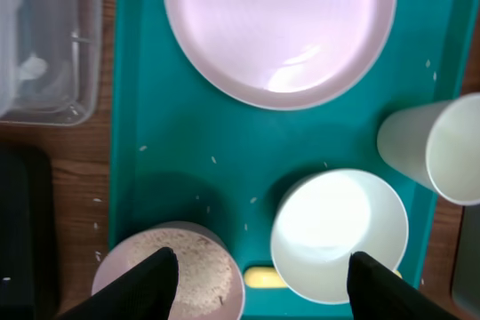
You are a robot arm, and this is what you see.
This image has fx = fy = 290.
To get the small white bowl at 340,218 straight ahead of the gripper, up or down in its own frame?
down
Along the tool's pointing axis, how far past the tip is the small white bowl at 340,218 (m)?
0.155
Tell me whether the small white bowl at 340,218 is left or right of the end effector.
right
